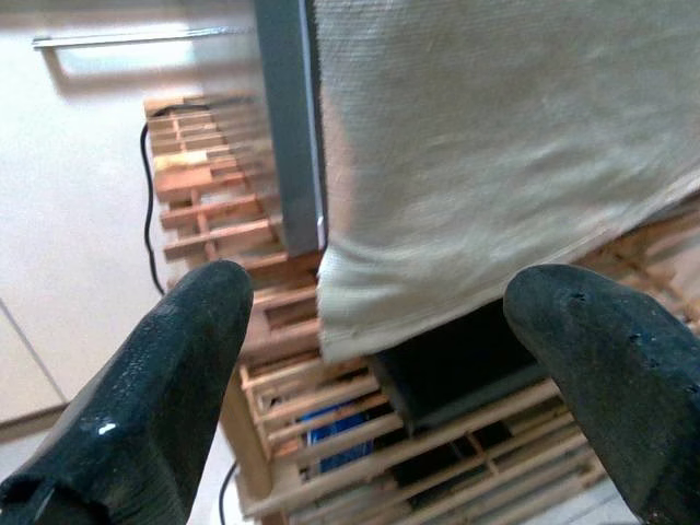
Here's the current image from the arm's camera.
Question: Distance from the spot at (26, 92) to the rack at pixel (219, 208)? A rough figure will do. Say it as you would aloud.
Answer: Three hundred sixty-nine millimetres.

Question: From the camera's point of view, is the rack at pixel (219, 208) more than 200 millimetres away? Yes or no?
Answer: Yes.

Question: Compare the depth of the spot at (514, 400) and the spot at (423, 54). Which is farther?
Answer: The spot at (514, 400).

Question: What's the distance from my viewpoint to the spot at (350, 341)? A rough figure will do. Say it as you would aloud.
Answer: Two hundred twenty-one millimetres.

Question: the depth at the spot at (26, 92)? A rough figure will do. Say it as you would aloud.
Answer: Five hundred forty millimetres.

